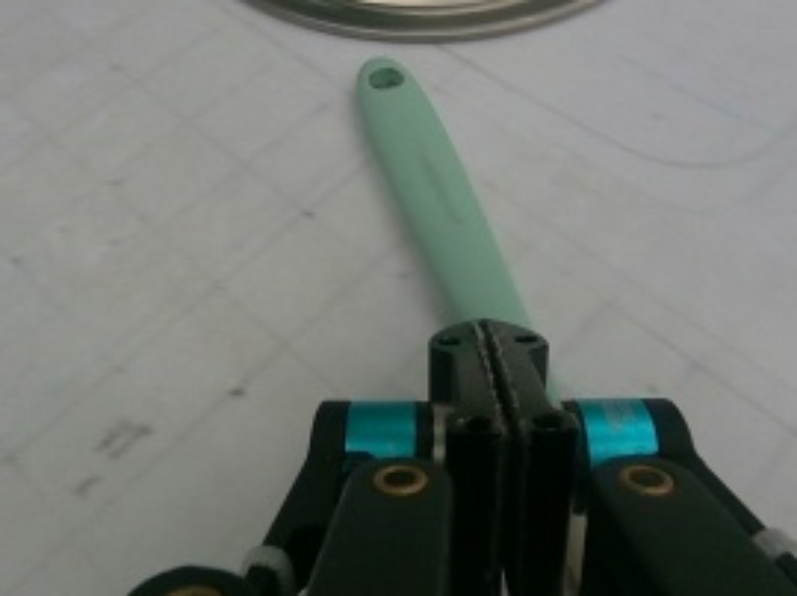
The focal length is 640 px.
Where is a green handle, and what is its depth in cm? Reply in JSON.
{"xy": [414, 149], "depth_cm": 13.6}
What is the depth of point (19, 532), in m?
0.104
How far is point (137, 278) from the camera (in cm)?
12.6
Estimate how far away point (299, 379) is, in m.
0.116
